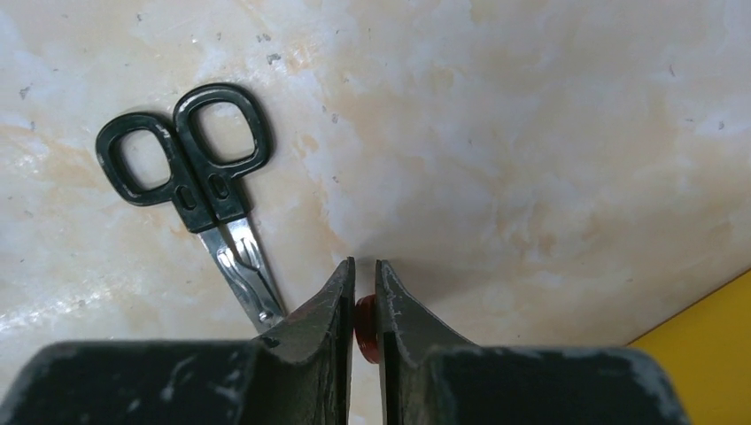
[INFO] the kit at (708,355) offset from gripper (L/R) (mm; positive means right): 128
[INFO] the black scissors at (199,177) L/R of the fingertips: left
[INFO] the black scissors at (199,177) offset from fingertips along pointing direction (mm): 19
